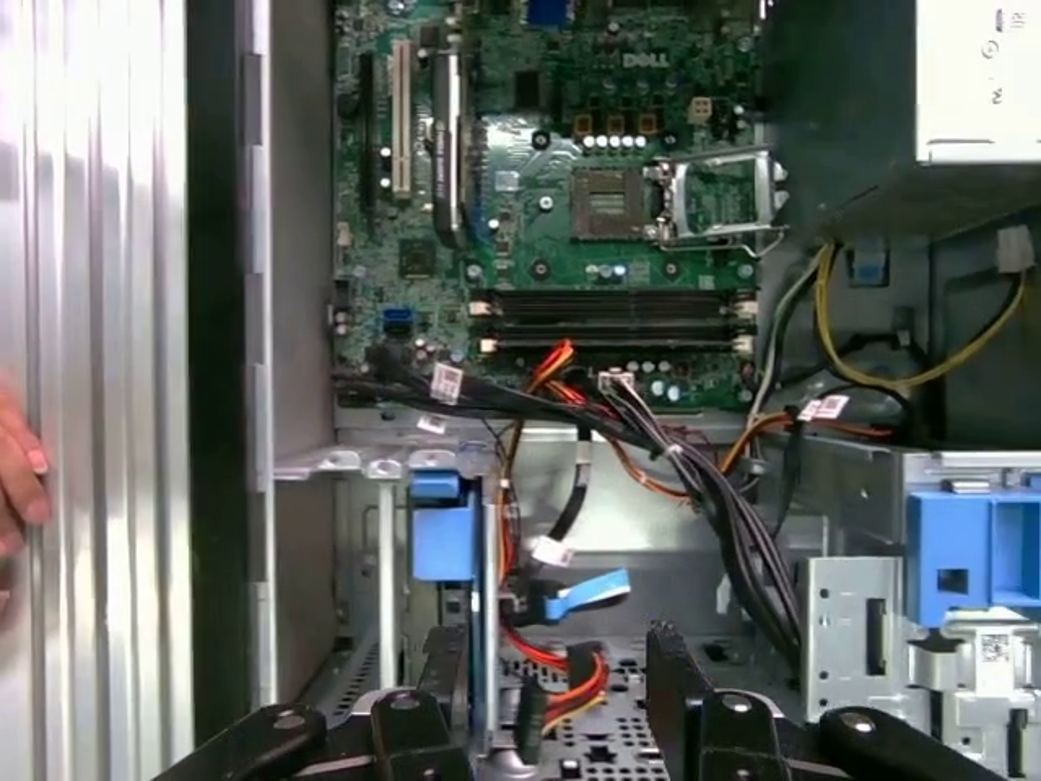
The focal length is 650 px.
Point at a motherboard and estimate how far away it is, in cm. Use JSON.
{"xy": [555, 174], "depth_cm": 37.0}
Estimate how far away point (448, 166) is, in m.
0.30
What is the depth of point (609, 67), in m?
0.37
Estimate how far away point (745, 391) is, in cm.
37.1
